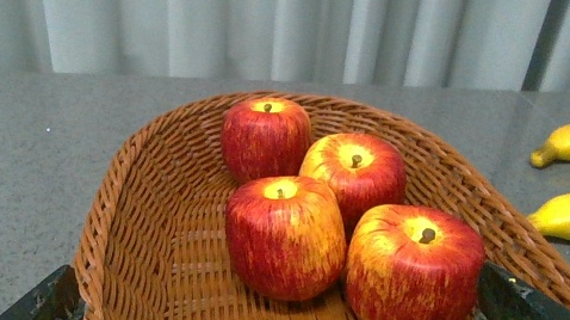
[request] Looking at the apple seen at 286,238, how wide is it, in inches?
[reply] About 2.6 in
